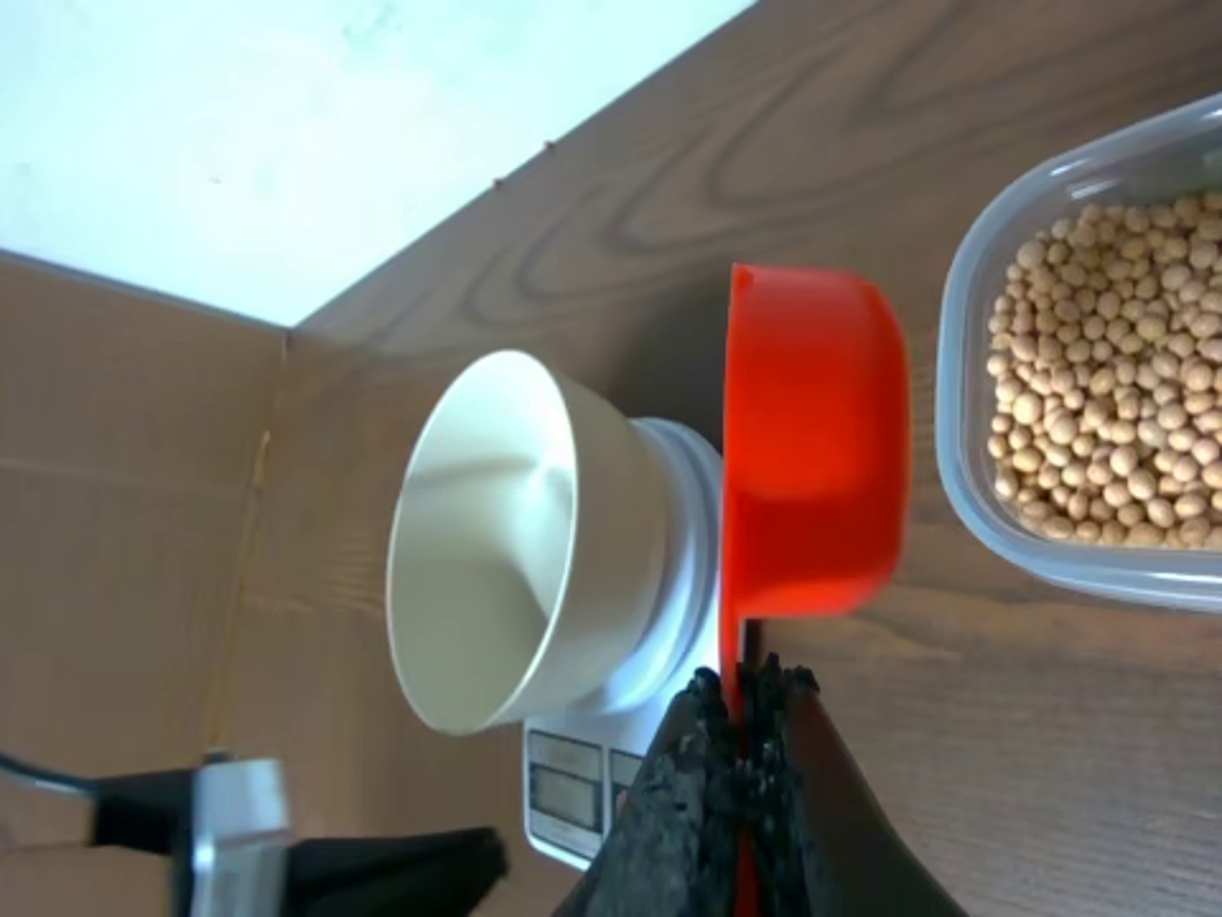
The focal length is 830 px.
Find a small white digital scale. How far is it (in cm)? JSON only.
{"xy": [584, 739], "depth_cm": 40.7}
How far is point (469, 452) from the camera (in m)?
0.419
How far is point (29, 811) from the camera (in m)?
0.844
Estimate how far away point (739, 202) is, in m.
0.435
